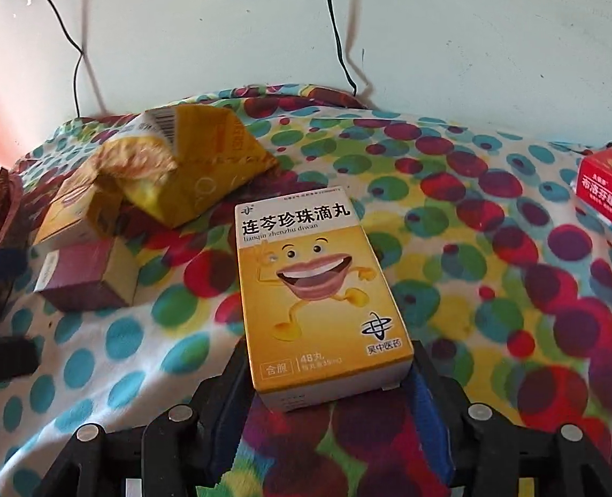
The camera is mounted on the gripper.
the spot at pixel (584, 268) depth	12.7cm
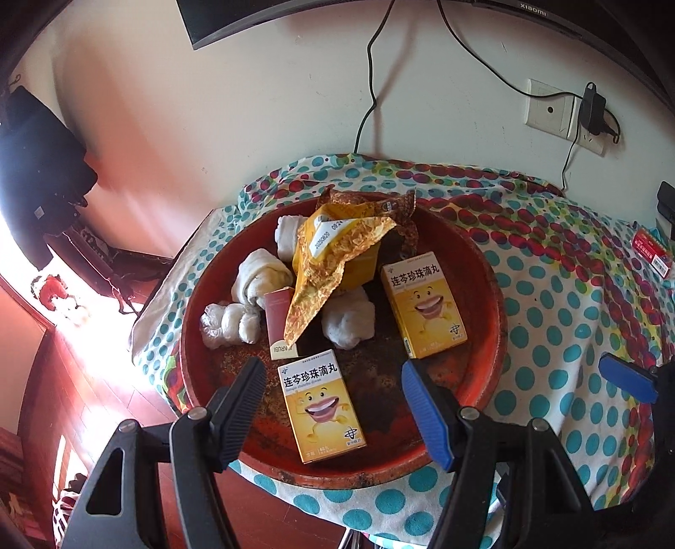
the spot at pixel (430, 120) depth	34.2cm
